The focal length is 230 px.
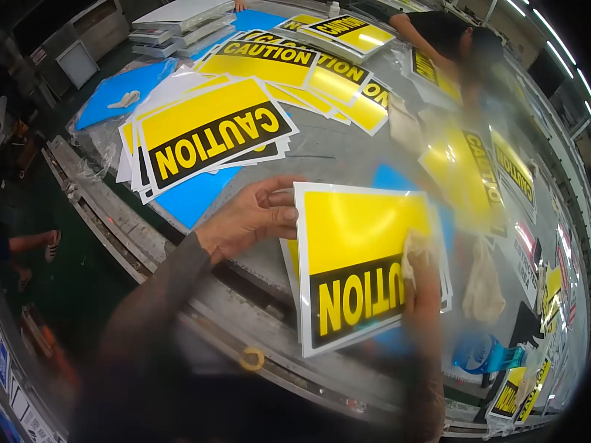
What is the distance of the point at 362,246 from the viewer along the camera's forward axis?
35.2cm

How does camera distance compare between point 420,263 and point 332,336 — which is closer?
point 332,336

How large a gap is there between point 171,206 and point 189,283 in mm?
191

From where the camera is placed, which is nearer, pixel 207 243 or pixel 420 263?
pixel 207 243

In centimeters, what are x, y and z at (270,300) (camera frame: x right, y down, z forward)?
(-4.7, 15.6, 42.6)

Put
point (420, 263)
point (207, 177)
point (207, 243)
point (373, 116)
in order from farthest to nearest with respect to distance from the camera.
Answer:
point (373, 116) > point (207, 177) > point (420, 263) > point (207, 243)

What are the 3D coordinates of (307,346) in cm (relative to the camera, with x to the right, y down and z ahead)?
(2.1, 17.8, 29.1)

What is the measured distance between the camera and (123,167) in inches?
16.29

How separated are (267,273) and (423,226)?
335 millimetres

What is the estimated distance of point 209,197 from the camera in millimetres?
424

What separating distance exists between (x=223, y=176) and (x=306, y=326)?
325 millimetres

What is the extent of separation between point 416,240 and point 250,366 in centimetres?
37.9

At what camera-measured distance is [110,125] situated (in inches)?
17.81

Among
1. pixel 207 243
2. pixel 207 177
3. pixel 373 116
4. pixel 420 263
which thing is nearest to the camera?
pixel 207 243

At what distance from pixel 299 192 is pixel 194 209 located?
0.23 m

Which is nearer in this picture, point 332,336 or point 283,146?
point 332,336

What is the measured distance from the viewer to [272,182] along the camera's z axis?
32.0cm

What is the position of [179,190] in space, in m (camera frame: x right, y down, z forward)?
(-0.237, -0.066, 0.420)

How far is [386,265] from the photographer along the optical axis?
379mm

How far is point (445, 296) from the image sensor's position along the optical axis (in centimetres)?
39.7

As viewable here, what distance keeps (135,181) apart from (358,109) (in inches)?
22.72

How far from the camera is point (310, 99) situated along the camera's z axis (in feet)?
1.72

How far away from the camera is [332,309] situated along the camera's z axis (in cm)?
31.8
